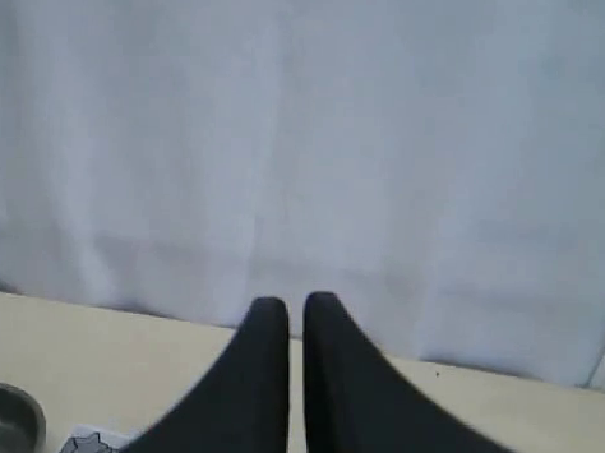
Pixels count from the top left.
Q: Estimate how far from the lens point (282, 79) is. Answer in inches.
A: 28.0
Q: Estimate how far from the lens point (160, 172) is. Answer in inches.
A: 31.1
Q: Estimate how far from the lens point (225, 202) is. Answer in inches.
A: 31.5
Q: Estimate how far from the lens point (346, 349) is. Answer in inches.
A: 3.7
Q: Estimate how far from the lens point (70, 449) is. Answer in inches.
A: 27.4
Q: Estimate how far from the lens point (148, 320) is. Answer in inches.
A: 35.6
